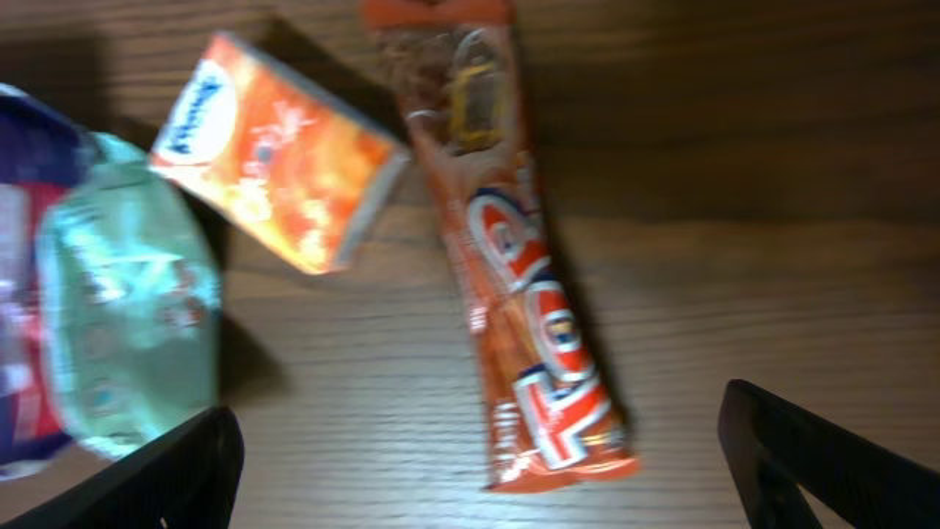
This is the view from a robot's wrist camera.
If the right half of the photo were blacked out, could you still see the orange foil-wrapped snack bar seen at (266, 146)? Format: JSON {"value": "yes"}
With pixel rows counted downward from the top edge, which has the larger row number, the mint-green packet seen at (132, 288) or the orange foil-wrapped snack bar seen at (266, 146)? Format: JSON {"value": "the mint-green packet"}
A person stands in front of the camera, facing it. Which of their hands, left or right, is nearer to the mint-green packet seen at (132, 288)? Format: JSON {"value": "right"}
